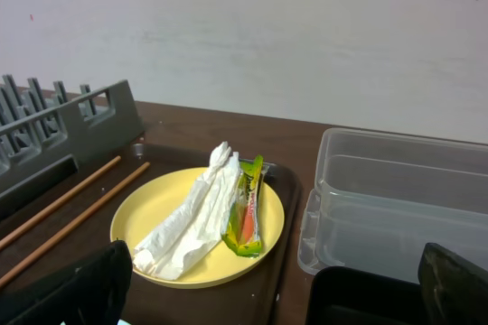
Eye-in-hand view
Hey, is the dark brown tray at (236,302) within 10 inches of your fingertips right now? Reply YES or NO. YES
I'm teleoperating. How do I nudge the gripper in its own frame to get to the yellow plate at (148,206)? left: 5.8 inches, down: 4.9 inches, forward: 8.8 inches
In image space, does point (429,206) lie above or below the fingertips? above
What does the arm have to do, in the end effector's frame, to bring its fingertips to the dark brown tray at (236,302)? left: 1.2 inches, down: 5.8 inches, forward: 4.3 inches
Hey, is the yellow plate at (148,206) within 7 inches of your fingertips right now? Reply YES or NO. NO
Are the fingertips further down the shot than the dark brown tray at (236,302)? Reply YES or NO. NO
